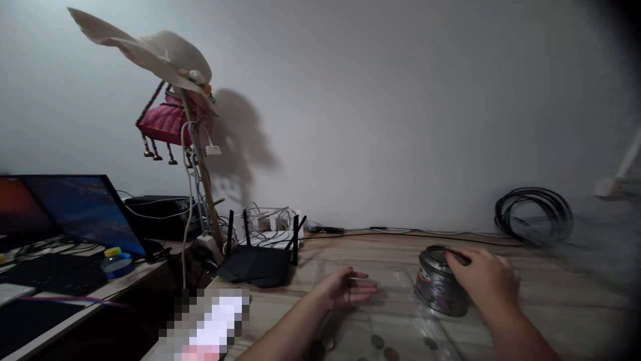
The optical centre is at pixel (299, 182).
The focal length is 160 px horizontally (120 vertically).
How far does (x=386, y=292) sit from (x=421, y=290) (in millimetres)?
83

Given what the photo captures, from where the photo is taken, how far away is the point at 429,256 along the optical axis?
0.362 m

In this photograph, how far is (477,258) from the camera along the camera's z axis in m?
0.295

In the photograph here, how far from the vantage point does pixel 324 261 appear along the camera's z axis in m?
0.525

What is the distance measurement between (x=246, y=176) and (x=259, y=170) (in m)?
0.078

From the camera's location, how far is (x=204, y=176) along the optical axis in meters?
0.621

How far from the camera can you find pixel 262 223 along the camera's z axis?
0.754m

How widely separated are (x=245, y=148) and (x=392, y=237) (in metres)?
0.823

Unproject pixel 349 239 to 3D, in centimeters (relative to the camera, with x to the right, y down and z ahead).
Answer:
(20.9, 31.7, 65.9)

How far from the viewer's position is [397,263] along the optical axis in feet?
1.657

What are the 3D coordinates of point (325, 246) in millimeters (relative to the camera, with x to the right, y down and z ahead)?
(100, 332, 613)

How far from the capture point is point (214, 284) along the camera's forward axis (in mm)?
448

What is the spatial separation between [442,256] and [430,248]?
32 millimetres

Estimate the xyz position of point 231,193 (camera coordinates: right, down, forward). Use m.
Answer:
(-0.345, 0.073, 0.791)

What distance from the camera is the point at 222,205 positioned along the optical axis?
2.634ft

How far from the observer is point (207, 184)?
0.635 m
